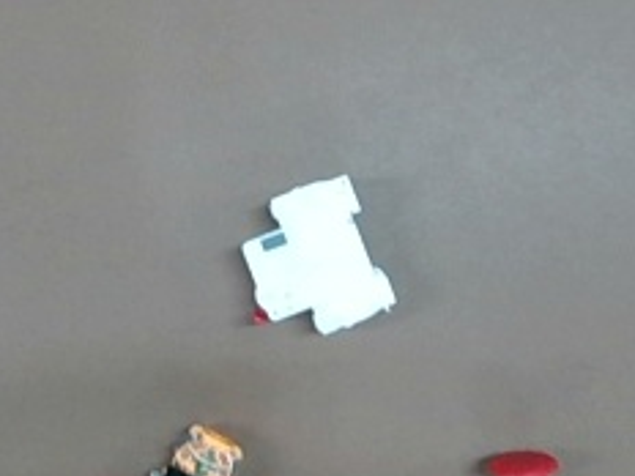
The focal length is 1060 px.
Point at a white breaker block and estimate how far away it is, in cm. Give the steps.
Location: (324, 255)
Opposite edges: (285, 194), (337, 330)
Apparent size = sqrt((337 - 285)^2 + (330 - 194)^2) = 146 px
True size ≈ 7.7 cm
Depth = focal length * true size / apparent size = 1060 * 7.7 / 146 = 55.9 cm
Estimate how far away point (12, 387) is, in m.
0.593
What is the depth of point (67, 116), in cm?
58.9
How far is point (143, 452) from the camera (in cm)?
59.6
